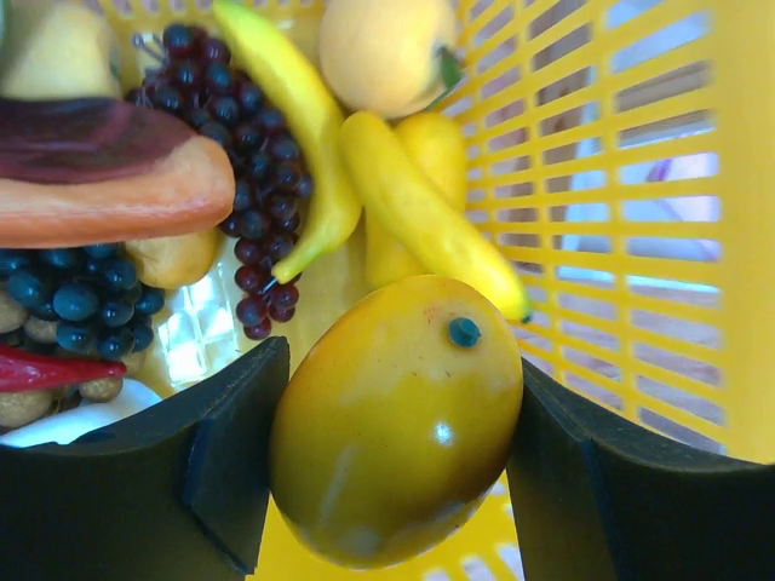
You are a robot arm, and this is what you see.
1. what length is the banana at pixel column 396, row 193
(Unit: centimeters) Tell me briefly.
Roughly 14.7 centimeters.
2. Say how far the yellow pepper at pixel column 431, row 138 is from the fruit at pixel column 396, row 416. (Unit: centimeters) Tell me briefly.
22.0 centimeters
3. Give me the width of the fruit at pixel column 396, row 416, please. (Unit: centimeters) Tell me briefly.
7.1 centimeters wide.
4. Check which of the fruit at pixel column 396, row 416 and the yellow pepper at pixel column 431, row 138 is farther from the camera. Answer in a sentence.
It would be the yellow pepper.
5. the banana at pixel column 396, row 193 how wide
(Unit: centimeters) Answer in a sentence.
It's about 3.1 centimeters across.
